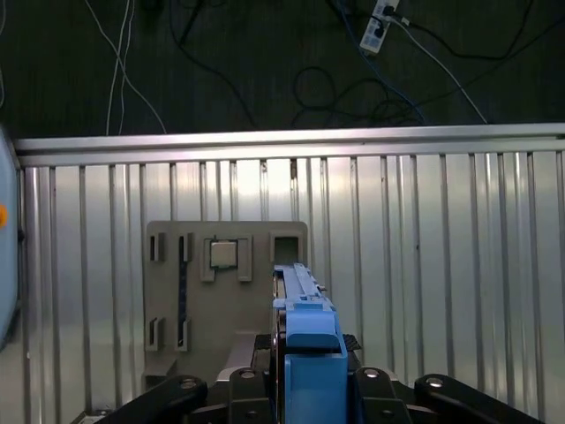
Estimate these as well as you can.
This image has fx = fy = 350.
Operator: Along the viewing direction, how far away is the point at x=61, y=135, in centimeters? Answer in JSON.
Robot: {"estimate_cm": 130.5}
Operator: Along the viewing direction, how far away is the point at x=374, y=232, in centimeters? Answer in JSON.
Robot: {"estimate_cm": 46.5}
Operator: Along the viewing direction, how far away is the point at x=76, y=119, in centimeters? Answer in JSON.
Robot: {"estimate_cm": 130.6}
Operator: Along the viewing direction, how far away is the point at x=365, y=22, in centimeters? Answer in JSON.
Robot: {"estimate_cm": 131.5}
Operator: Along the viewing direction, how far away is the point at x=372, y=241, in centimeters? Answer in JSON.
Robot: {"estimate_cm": 46.4}
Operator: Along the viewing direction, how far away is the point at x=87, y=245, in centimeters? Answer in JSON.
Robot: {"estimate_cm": 45.9}
